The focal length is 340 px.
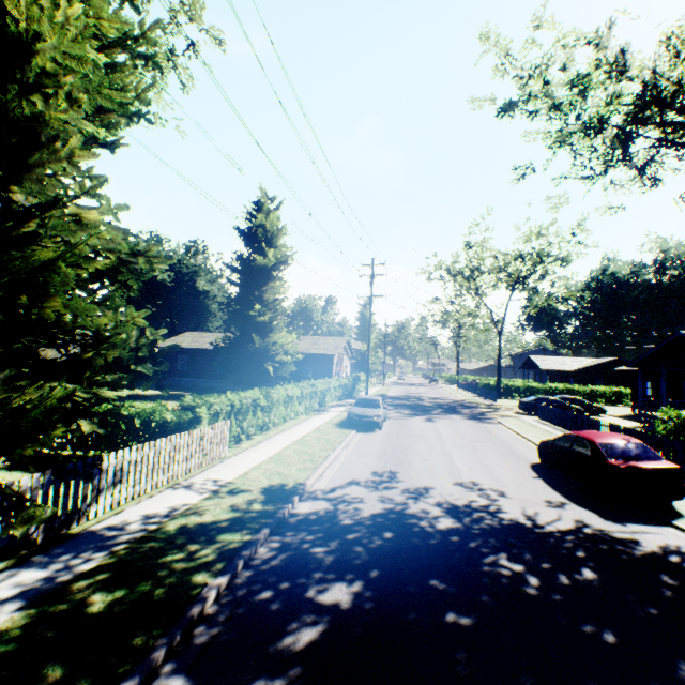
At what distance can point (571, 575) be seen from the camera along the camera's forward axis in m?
5.88

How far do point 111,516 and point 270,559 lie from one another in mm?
3614

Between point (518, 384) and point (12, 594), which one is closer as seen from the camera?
point (12, 594)

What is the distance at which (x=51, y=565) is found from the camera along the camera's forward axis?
530 cm

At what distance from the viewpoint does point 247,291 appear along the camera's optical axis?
3350 cm

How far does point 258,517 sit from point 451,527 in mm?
4179

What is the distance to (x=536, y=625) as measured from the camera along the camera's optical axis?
4672 millimetres

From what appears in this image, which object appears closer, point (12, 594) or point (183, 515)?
point (12, 594)

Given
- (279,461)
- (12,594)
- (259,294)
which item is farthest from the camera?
(259,294)

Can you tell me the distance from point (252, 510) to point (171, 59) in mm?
20731

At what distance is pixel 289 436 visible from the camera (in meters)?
15.5

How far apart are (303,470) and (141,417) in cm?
523

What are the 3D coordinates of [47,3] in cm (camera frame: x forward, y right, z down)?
(470, -405, -465)

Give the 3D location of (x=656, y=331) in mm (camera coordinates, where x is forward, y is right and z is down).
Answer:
(77125, 70738, -2531)

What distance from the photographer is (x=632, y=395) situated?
35156 mm

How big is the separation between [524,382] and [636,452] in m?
41.1

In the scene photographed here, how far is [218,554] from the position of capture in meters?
5.81

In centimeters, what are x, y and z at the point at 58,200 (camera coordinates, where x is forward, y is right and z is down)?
(475, -394, -197)

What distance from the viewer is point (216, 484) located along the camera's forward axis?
9094 millimetres

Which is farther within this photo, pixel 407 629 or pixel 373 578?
pixel 373 578

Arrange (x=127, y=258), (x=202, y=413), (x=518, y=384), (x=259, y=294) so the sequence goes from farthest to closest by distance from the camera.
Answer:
1. (x=518, y=384)
2. (x=259, y=294)
3. (x=202, y=413)
4. (x=127, y=258)

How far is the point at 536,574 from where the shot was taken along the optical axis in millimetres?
5863

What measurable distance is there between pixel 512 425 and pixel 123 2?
2467 cm
